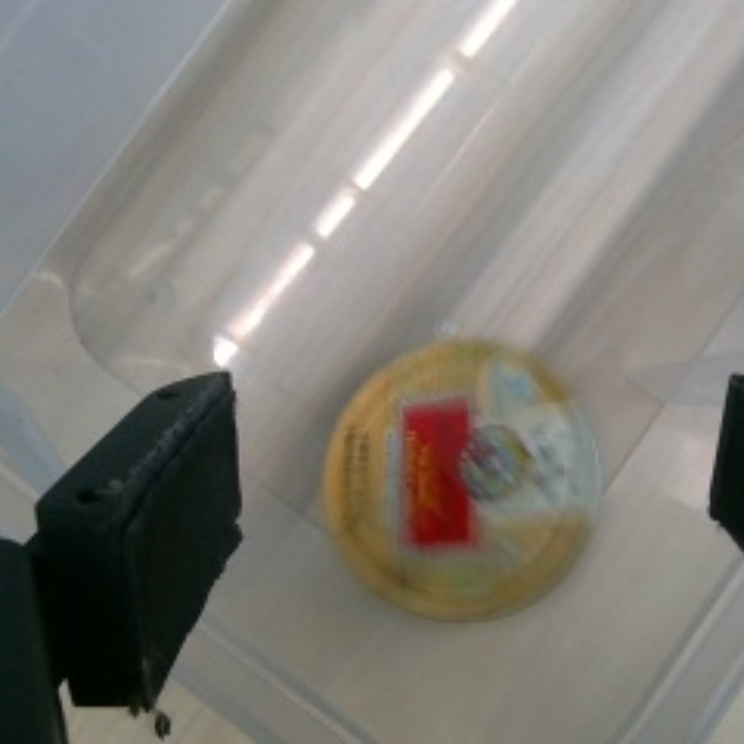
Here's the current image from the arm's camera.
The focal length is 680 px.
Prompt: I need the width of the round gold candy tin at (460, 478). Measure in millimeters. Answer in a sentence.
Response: A grasp on the round gold candy tin at (460, 478) requires a jaw opening of about 79 mm.

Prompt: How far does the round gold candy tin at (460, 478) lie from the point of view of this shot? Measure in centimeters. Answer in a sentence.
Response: Along the camera's viewing axis, the round gold candy tin at (460, 478) is 19.0 cm out.

